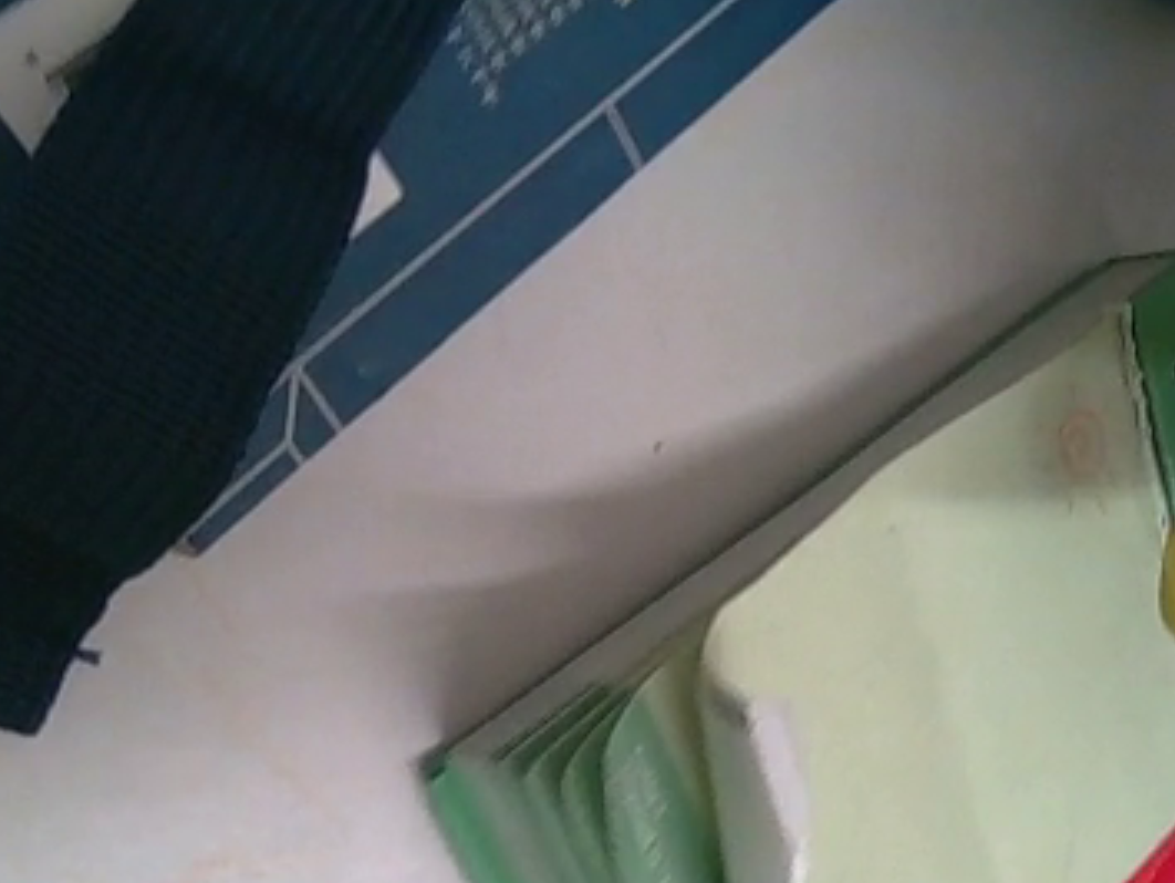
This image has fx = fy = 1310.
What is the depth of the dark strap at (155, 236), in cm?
11.3
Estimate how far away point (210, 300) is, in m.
0.121
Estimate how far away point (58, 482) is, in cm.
11.6
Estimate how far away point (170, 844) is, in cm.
13.9
